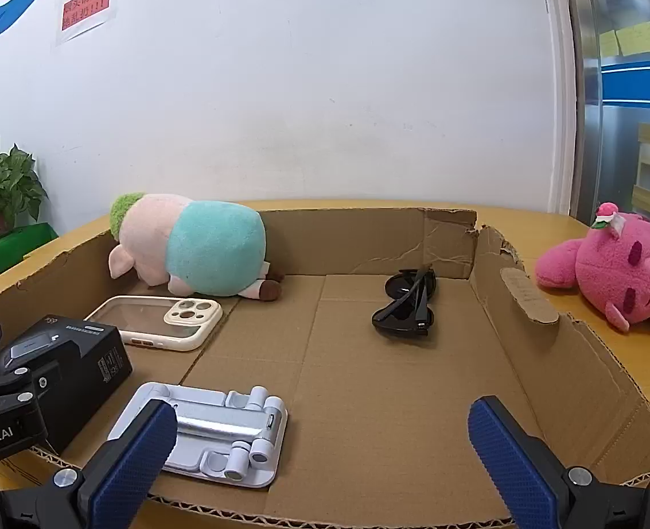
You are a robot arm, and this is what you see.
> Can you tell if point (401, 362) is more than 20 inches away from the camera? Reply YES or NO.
NO
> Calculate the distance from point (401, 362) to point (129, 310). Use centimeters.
Best guess: 28.0 centimeters.
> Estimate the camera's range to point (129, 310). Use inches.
About 13.2 inches.
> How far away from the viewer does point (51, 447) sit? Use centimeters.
It's about 14.8 centimeters away.
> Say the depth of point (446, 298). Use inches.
14.1 inches, roughly.
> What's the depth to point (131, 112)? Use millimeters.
Roughly 864 millimeters from the viewpoint.
